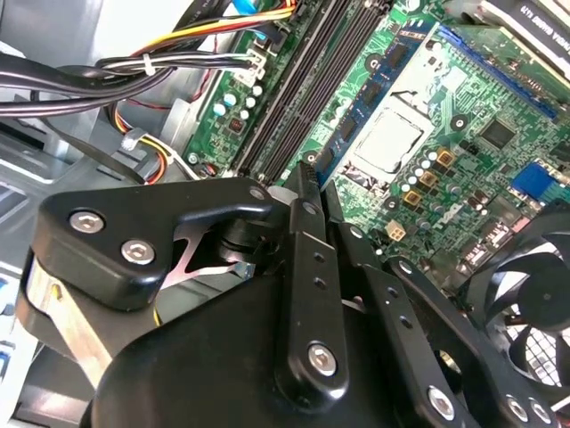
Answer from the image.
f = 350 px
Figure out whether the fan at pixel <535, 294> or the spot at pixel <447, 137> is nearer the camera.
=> The fan at pixel <535, 294>
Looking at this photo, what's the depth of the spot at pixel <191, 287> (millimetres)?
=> Approx. 317 millimetres
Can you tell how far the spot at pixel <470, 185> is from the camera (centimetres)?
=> Approx. 26.9 centimetres
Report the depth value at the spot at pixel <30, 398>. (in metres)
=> Approx. 0.176 metres
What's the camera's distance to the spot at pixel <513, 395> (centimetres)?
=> Approx. 8.4 centimetres
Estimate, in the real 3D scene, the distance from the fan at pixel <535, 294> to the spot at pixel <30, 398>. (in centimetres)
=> Approx. 27.9 centimetres
